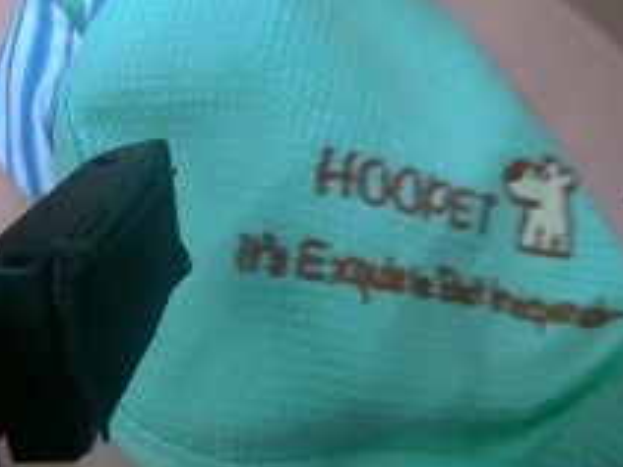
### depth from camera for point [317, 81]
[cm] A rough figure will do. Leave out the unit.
12

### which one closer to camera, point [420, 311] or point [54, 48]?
point [420, 311]

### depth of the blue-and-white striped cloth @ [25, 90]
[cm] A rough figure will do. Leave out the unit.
16

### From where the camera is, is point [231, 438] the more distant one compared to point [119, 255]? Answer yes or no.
yes

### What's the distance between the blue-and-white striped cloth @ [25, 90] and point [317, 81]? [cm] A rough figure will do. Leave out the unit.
8

